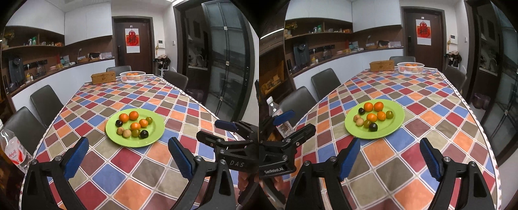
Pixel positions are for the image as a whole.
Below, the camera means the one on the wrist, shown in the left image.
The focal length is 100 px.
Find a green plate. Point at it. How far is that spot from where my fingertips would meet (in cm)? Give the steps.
Where the fingertips would meet: pixel (128, 135), depth ≈ 13.1 cm
Green plate: pixel (155, 130), depth ≈ 34.0 cm
Forward = object depth − fingertip depth = 34.0 − 13.1 = 20.9 cm
Right of the fingertips ≈ 9.5 cm
Down from the fingertips ≈ 4.0 cm
Straight-line distance = √(forward² + right² + down²) = √(20.9² + 9.5² + 4.0²) = 23.3 cm
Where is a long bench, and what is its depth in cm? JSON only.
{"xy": [72, 74], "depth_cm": 170.0}
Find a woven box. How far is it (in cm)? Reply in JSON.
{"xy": [103, 77], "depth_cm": 96.2}
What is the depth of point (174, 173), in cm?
20.4
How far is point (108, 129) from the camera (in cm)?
35.6
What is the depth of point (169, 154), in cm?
26.2
